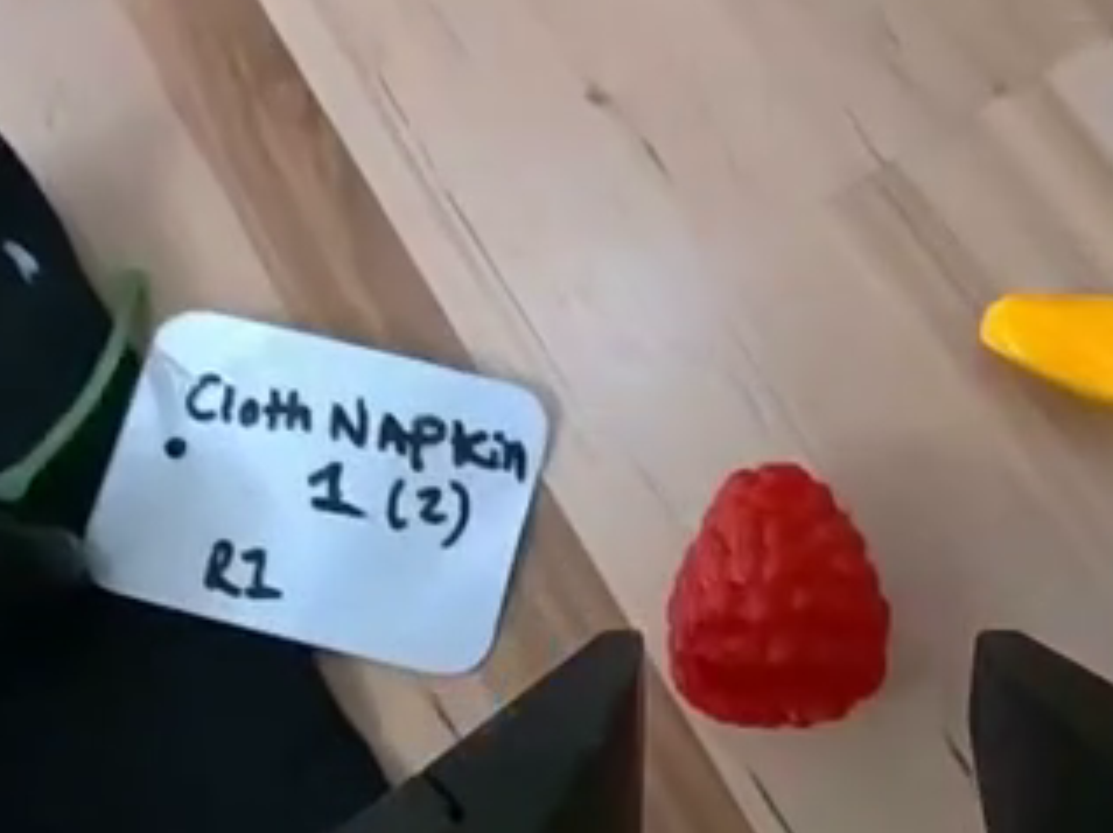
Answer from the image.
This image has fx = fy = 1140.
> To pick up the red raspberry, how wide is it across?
2.2 centimeters
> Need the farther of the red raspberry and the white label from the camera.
the white label
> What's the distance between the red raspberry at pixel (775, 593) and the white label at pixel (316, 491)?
5.8 centimeters
